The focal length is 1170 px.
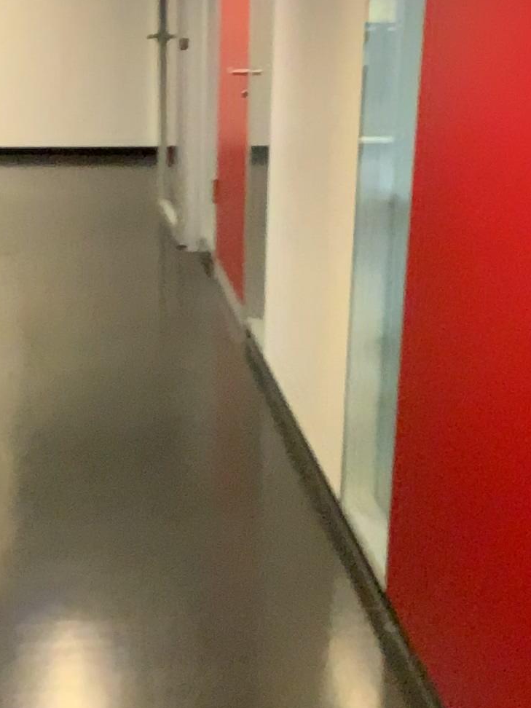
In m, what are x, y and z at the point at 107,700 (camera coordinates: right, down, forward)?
(-0.32, 0.71, 2.39)

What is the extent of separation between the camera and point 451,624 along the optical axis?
228 cm

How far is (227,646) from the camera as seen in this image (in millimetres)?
2608

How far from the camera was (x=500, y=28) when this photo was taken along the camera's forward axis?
193cm

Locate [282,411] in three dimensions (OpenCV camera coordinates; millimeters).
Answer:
(56, 194, 3968)

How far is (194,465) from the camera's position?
354cm

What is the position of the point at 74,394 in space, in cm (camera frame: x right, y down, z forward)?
(-67, 14, 407)

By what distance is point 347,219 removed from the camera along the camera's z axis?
10.7 feet

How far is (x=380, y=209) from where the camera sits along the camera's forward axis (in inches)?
113

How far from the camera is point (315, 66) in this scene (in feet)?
11.8

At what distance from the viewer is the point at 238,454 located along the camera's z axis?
3613mm

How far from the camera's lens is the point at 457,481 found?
224 centimetres
